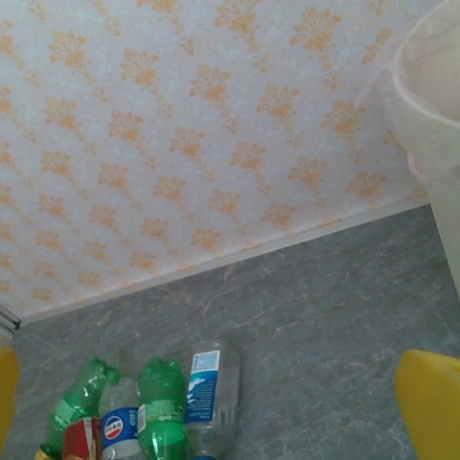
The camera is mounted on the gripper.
the blue label at pixel (x=119, y=424) grip opening (m): 0.047
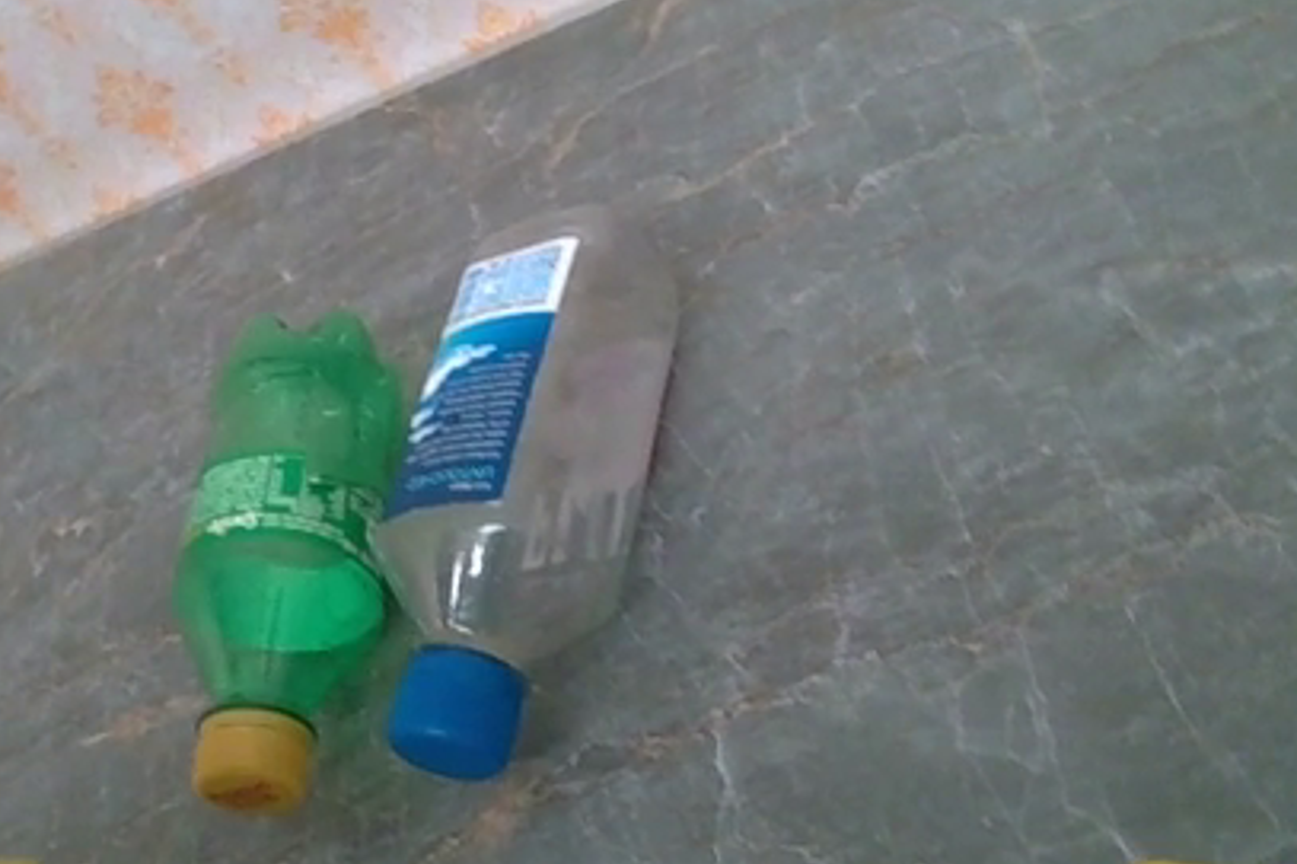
the blue cap grip opening (m): 0.029
